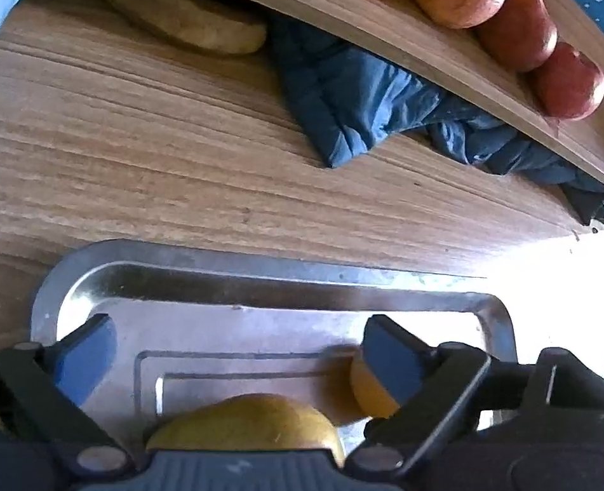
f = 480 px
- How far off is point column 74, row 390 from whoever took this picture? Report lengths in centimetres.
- 11.2 cm.
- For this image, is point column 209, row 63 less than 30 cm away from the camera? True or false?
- True.
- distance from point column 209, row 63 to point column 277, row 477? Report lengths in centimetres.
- 24.6 cm.
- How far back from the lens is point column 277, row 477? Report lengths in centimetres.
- 5.7 cm.
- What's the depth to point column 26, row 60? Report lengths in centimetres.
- 19.2 cm.
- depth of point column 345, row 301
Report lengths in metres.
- 0.242 m.
